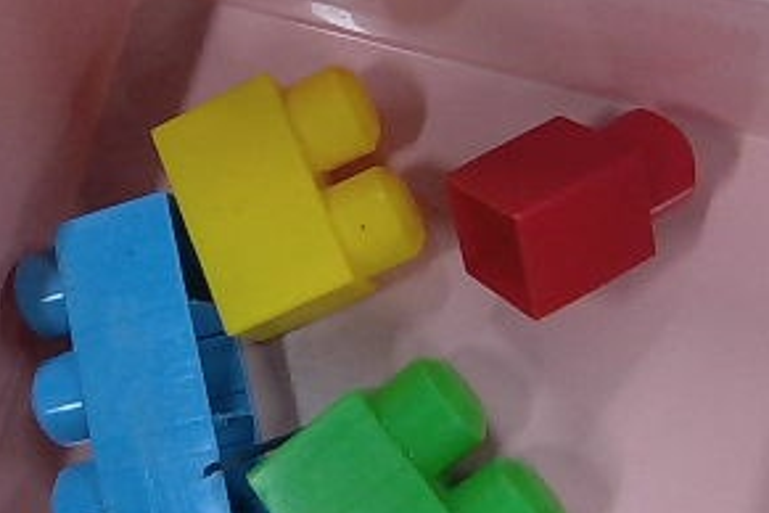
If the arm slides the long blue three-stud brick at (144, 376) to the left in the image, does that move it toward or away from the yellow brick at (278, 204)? Away from
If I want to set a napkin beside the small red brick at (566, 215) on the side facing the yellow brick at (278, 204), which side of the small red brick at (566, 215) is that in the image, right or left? Left
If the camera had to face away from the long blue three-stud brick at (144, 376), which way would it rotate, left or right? Right
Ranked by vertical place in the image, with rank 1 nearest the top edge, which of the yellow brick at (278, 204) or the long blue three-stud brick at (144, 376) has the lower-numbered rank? The yellow brick
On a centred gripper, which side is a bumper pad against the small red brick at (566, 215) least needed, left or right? Left
